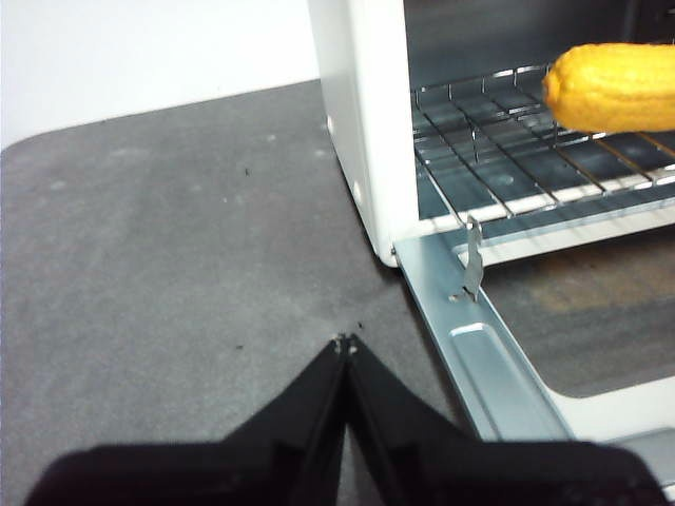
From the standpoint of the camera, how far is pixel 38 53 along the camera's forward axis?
0.624 metres

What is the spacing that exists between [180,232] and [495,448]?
1.227 feet

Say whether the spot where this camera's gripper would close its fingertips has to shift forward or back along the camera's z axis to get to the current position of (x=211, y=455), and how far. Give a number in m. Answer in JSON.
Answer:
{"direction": "back", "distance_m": 0.068}

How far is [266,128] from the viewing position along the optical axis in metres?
0.559

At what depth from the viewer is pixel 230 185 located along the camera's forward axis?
45.3cm

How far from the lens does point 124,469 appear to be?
54 mm

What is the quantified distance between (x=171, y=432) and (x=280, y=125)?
1.307ft

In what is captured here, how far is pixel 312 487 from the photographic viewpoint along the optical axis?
0.261 ft

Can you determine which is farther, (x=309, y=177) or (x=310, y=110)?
(x=310, y=110)

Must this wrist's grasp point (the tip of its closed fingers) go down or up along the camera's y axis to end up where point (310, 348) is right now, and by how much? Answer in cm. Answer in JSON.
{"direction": "down", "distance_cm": 2.4}

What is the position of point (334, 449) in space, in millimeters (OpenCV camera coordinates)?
(-2, 42, 104)

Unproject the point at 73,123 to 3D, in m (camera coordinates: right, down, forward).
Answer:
(-0.384, -0.184, 0.679)

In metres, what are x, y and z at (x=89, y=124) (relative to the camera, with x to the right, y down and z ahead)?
(-0.355, -0.179, 0.667)

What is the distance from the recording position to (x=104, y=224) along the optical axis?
1.393ft

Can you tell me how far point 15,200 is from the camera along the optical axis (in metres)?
0.494

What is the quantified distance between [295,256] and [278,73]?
42.7cm

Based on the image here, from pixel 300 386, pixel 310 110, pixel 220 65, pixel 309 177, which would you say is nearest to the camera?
pixel 300 386

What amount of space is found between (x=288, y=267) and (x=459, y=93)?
0.244m

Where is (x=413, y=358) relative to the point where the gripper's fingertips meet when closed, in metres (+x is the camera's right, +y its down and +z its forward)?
(0.036, 0.027, 0.134)

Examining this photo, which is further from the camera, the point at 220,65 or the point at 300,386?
the point at 220,65

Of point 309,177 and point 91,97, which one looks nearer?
point 309,177

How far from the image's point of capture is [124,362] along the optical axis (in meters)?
0.284

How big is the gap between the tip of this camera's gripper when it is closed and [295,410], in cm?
3.6

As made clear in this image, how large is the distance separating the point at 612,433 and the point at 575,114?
15.9 centimetres

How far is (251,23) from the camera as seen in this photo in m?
0.639

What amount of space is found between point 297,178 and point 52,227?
0.737 ft

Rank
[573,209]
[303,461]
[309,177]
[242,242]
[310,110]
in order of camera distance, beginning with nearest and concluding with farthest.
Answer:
[303,461]
[573,209]
[242,242]
[309,177]
[310,110]
